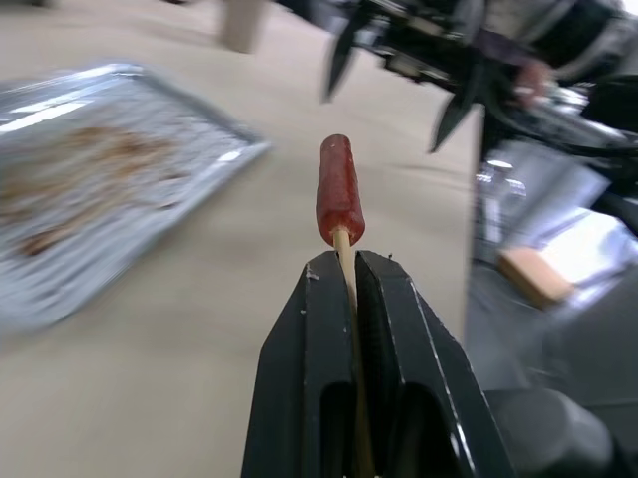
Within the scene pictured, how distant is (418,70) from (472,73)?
0.119 ft

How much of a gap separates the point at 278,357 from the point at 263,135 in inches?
11.70

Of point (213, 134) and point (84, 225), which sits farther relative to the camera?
point (213, 134)

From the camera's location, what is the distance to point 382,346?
0.214ft

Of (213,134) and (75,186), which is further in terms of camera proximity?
(213,134)

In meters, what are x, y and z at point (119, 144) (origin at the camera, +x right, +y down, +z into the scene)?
(-0.126, -0.062, 0.254)

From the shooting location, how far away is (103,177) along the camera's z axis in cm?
22.6

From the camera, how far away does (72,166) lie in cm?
22.4

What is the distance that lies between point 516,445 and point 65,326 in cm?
37.4

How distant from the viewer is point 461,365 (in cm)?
6.2

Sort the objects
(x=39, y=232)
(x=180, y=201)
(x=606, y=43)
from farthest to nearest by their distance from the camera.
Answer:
(x=606, y=43) > (x=180, y=201) > (x=39, y=232)

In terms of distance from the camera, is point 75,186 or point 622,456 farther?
point 622,456

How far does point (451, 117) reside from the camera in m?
0.28

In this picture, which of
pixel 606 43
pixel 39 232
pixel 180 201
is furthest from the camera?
pixel 606 43

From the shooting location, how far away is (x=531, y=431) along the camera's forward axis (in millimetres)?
348

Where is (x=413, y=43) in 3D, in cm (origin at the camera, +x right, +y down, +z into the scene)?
(6.7, -13.2, 26.0)

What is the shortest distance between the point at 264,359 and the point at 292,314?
0.034 feet

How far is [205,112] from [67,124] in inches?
4.20

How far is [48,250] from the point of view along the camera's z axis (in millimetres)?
178

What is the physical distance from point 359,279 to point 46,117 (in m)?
0.26

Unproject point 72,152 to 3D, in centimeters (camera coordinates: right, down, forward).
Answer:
(-14.3, -5.2, 23.2)

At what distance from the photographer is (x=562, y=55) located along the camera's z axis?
312mm

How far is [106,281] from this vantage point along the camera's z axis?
175mm
